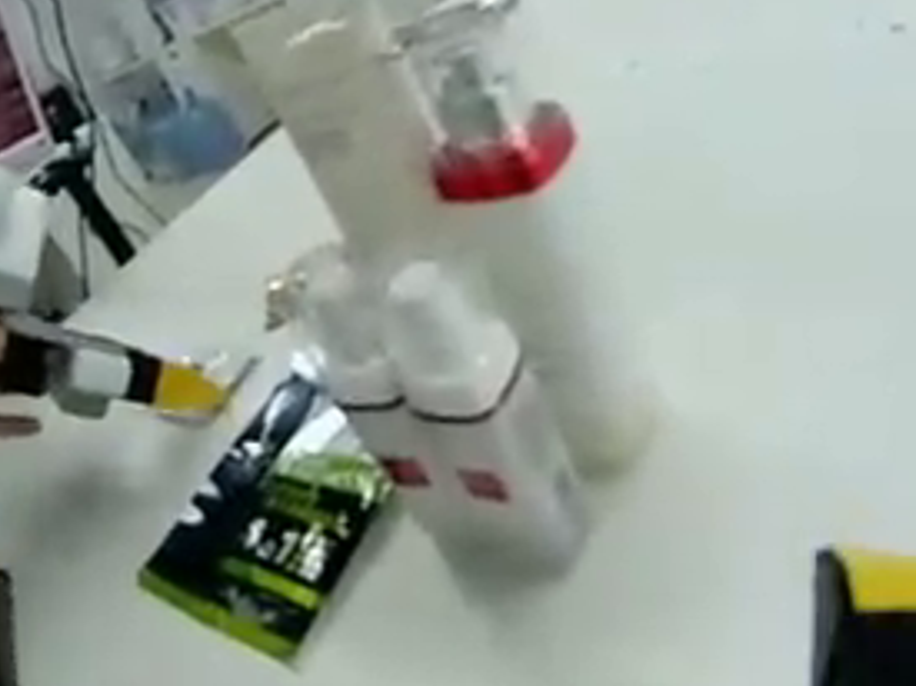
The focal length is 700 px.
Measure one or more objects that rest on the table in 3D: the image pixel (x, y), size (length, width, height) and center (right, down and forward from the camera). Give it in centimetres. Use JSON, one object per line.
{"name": "clear bottle", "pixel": [511, 494], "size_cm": [5.2, 2.0, 11.3], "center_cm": [0.5, 3.6, 20.2]}

